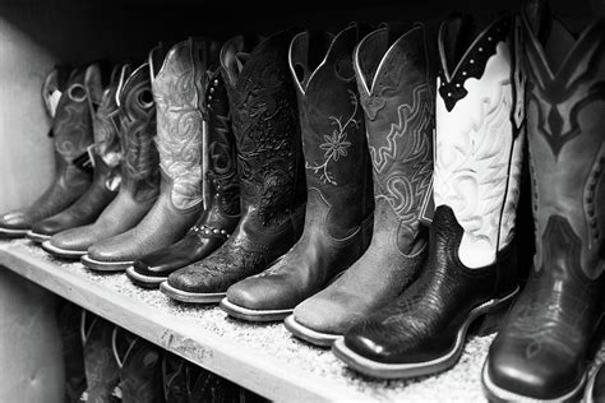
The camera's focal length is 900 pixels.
the brown leather boot at (323, 180) camera range (cm) = 105.6
the boot sole at (424, 365) camera range (cm) = 85.6
the boot shaft at (480, 134) camera range (cm) = 90.0
the exotic leather boot at (458, 213) camera range (cm) = 92.2
the surface at (463, 314) camera range (cm) = 91.7
the surface at (352, 251) camera range (cm) = 107.8
distance camera to the surface at (380, 14) (cm) = 133.2
